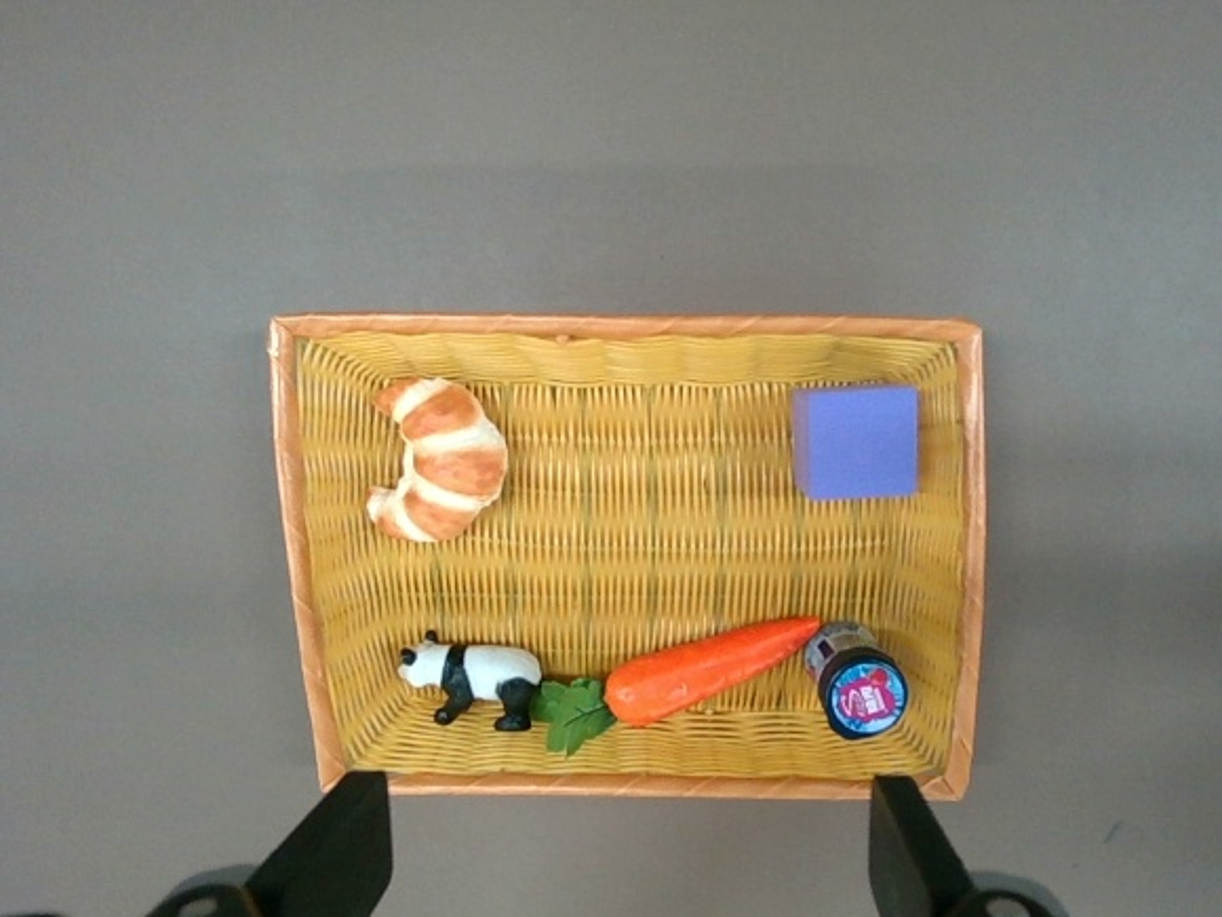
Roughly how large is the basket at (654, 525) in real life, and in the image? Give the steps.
Actual size ~ 39.6 cm
Opposite edges: (290, 554), (983, 558)
Size in pixels = sqrt((983 - 290)**2 + (558 - 554)**2) = 693 px
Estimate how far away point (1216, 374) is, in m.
0.51
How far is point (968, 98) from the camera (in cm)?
48.7
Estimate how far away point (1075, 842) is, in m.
0.57
